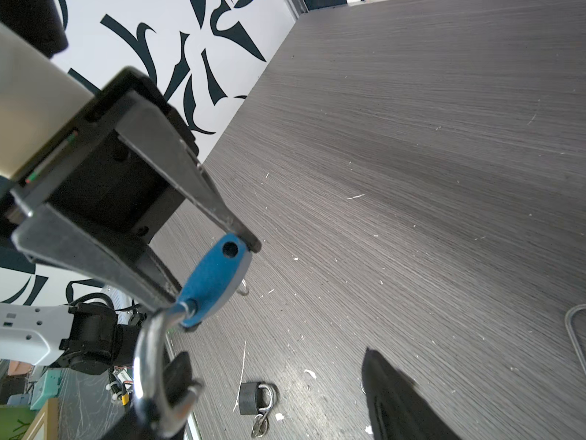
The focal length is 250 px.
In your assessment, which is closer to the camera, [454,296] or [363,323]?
[454,296]

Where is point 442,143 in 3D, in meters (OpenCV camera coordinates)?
(0.180, -0.087, 0.309)

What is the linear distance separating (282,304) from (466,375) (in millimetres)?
204

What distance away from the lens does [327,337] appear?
0.291 meters

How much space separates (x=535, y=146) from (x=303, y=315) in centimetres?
29.6

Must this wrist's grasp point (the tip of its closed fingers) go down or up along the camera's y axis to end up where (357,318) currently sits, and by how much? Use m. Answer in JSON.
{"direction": "down", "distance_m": 0.053}

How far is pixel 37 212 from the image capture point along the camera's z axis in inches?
3.71

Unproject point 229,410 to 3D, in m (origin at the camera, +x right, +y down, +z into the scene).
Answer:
(-0.086, 0.238, 0.321)

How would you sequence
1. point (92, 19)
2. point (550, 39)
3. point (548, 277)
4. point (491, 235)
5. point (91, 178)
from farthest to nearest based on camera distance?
point (92, 19) → point (550, 39) → point (491, 235) → point (548, 277) → point (91, 178)

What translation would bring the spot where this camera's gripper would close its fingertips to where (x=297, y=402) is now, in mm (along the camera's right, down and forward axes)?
(11, 145, 187)

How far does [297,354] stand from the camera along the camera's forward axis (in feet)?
0.991

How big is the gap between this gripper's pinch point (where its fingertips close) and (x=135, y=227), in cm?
11.2

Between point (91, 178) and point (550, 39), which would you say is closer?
point (91, 178)

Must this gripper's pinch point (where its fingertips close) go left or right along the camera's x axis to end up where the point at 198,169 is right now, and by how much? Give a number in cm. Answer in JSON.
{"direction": "left", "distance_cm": 3.8}

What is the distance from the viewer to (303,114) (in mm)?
476

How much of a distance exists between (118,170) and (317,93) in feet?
1.427

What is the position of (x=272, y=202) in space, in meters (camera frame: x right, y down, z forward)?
(-0.038, -0.027, 0.429)

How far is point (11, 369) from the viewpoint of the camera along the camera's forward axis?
0.731 meters

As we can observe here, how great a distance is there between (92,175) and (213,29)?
0.632m

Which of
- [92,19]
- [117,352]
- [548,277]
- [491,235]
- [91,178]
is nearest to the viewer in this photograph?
[91,178]

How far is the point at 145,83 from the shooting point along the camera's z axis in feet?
0.398

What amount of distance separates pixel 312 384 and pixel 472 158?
0.296 meters

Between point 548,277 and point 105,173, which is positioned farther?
point 548,277

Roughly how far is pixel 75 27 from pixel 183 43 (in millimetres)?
198

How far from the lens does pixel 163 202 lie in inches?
5.99

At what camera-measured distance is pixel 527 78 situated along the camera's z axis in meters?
0.288

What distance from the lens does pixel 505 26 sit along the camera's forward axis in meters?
0.325
